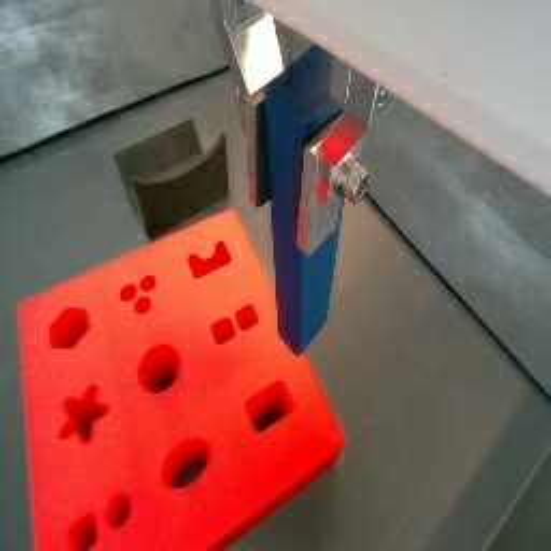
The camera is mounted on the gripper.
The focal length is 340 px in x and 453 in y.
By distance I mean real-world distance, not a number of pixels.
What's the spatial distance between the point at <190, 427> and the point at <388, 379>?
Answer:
Roughly 20.7 cm.
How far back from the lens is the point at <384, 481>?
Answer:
Roughly 31.0 cm.
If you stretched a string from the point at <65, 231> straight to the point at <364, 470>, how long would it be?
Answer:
Roughly 41.7 cm.
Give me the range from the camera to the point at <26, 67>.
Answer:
Roughly 49.6 cm.
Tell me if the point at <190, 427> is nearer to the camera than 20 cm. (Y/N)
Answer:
N.
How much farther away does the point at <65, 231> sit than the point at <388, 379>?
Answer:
Roughly 8.1 cm.
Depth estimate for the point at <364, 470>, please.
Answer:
Roughly 31.3 cm.
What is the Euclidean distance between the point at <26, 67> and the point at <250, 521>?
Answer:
Roughly 56.3 cm.
